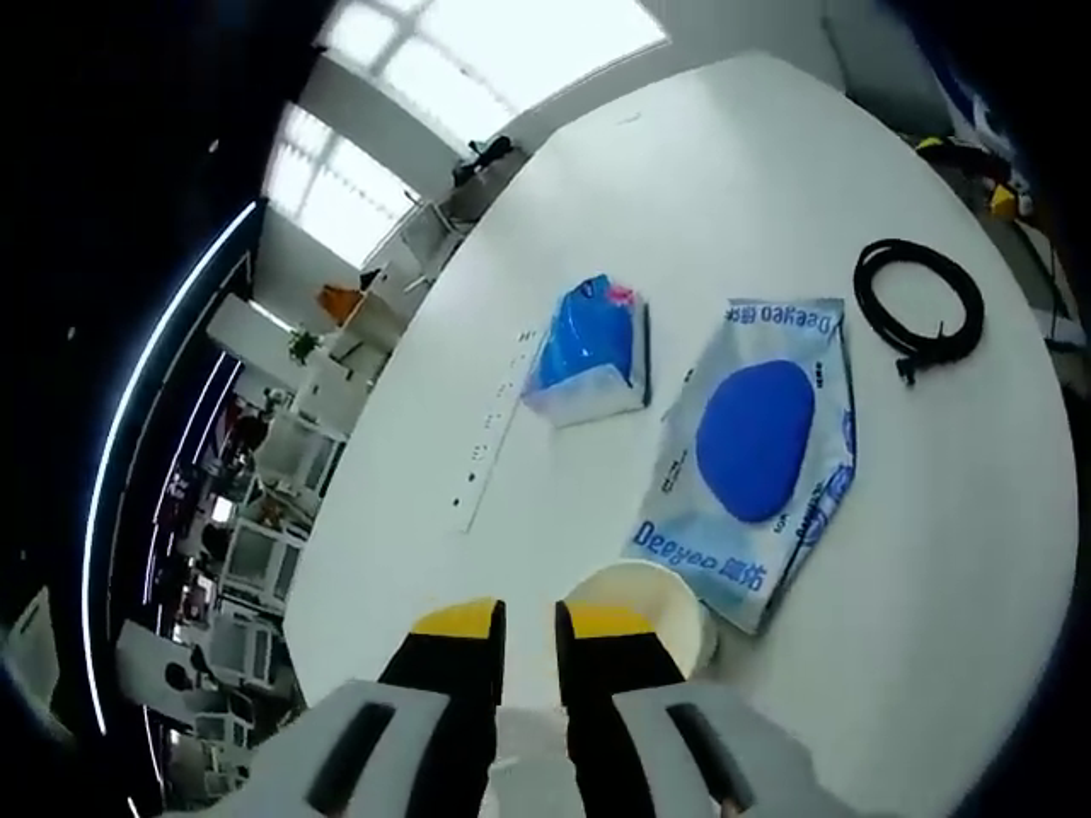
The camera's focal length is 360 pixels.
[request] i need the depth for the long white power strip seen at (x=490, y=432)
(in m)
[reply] 0.427 meters
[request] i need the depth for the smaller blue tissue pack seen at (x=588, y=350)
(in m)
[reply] 0.296 meters
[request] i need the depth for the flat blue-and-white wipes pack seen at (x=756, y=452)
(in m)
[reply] 0.200 meters
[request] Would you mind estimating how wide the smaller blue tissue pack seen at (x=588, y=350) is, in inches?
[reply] 3.9 inches
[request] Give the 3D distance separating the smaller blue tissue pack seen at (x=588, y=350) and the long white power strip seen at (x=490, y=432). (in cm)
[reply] 17.9 centimeters
